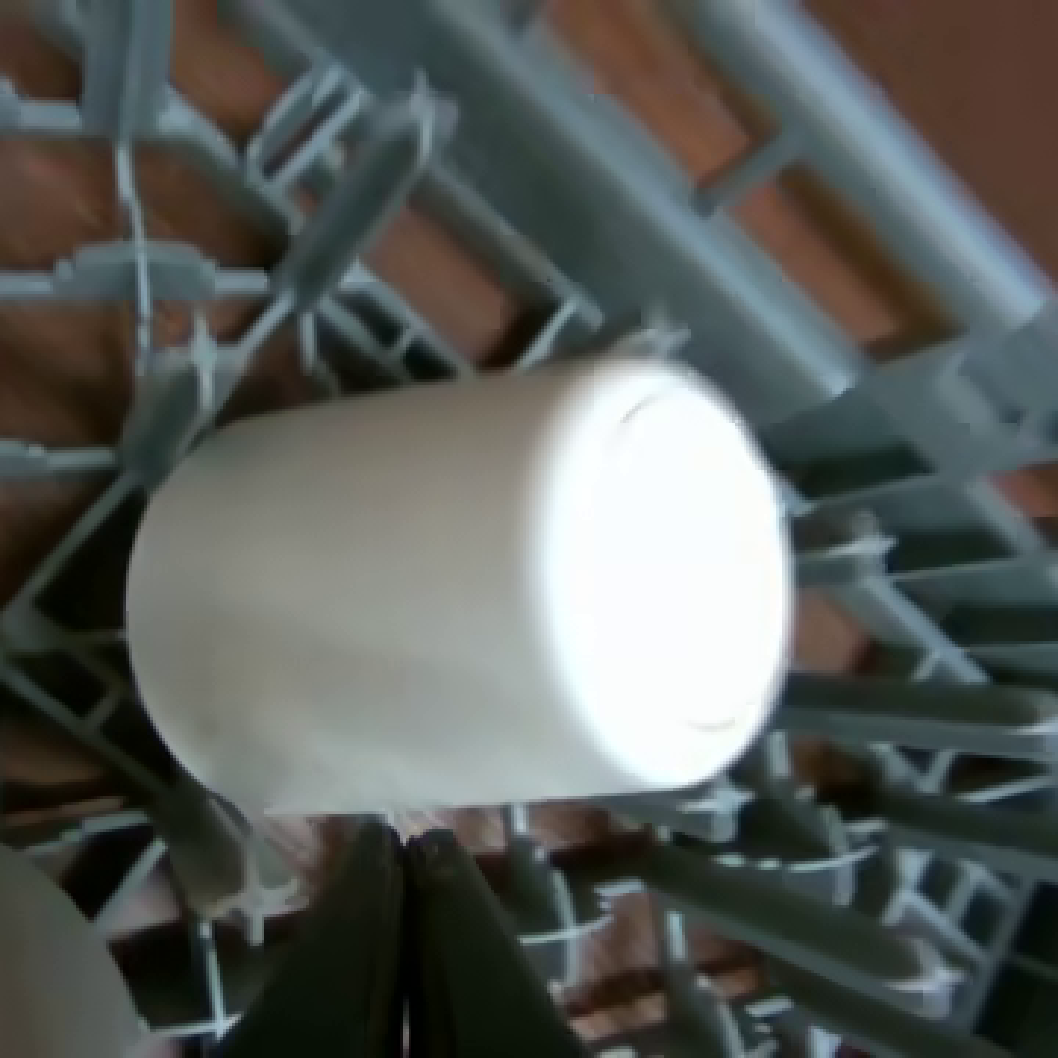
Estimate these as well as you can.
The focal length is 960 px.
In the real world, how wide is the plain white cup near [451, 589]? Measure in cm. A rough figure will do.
6 centimetres
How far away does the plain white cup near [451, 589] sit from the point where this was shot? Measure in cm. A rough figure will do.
12 centimetres
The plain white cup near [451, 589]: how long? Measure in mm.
103 millimetres
